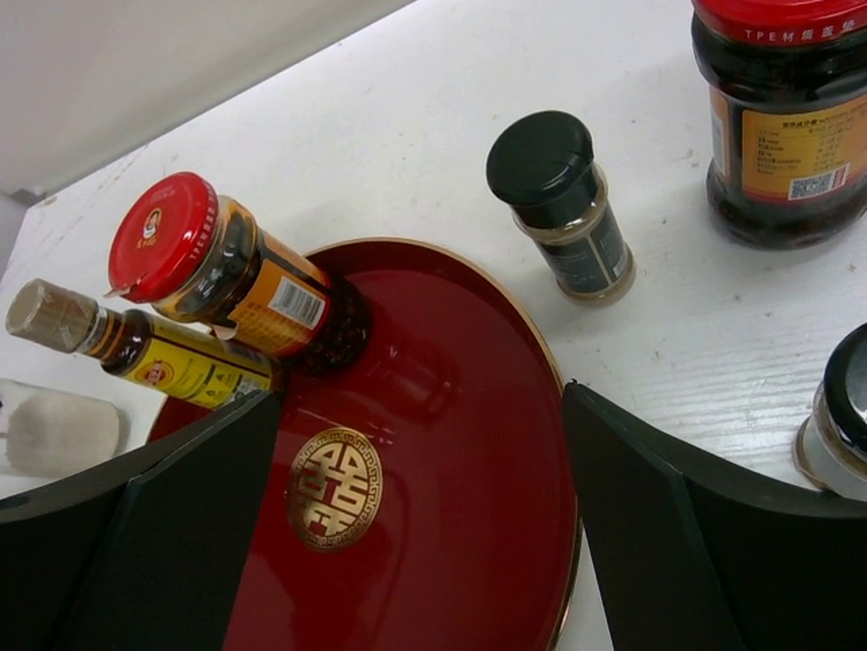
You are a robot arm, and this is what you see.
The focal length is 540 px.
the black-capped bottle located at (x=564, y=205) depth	20.1 centimeters
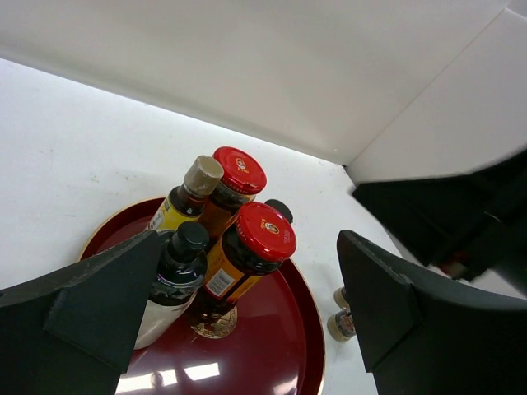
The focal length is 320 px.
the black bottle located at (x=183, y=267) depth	23.9 centimeters
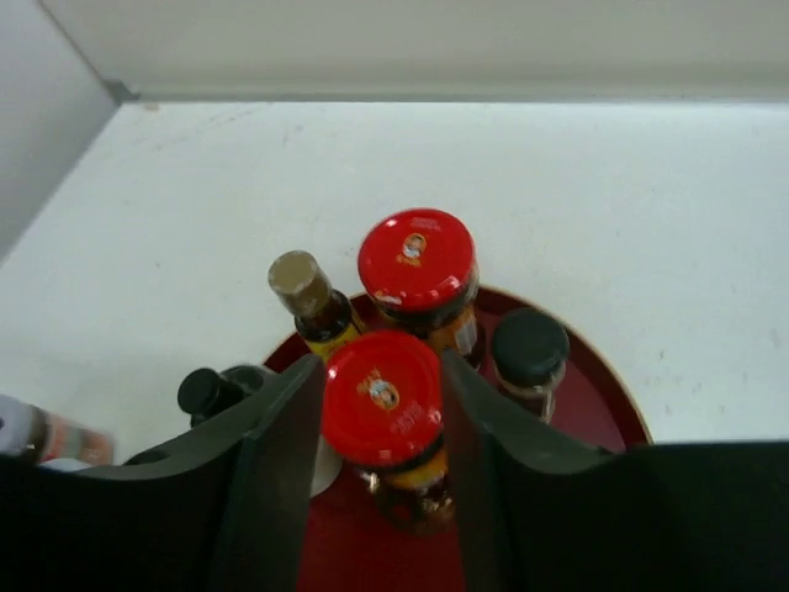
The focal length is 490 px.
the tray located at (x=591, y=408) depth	33.6 centimeters
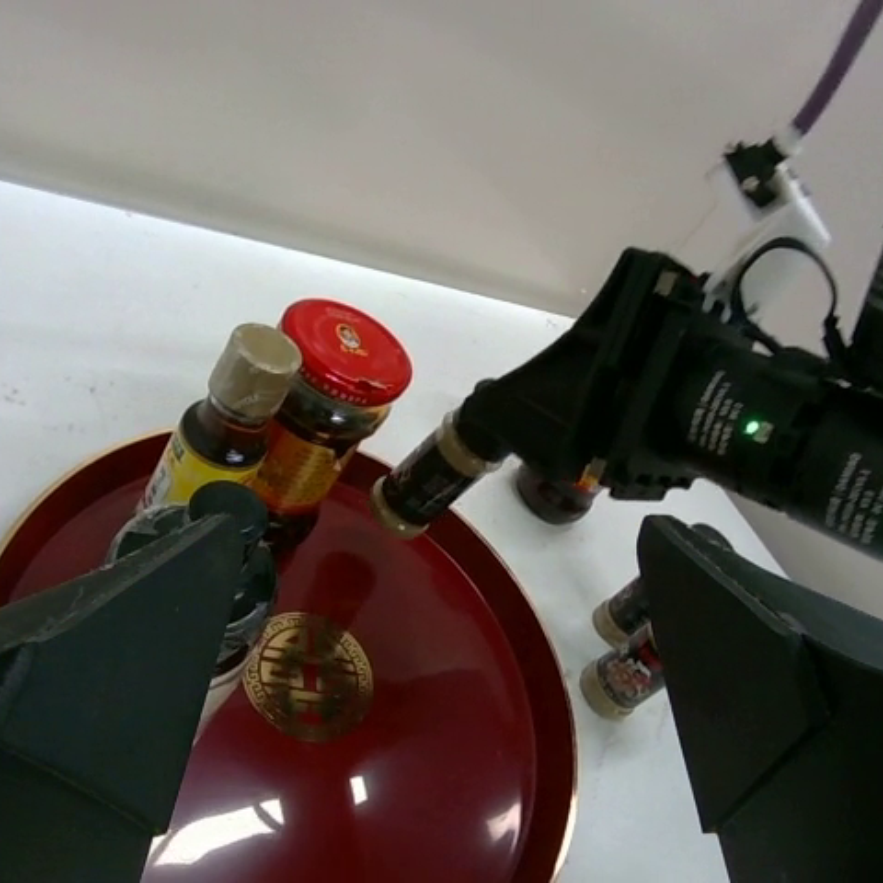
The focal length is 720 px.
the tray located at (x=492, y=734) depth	39.7 centimeters
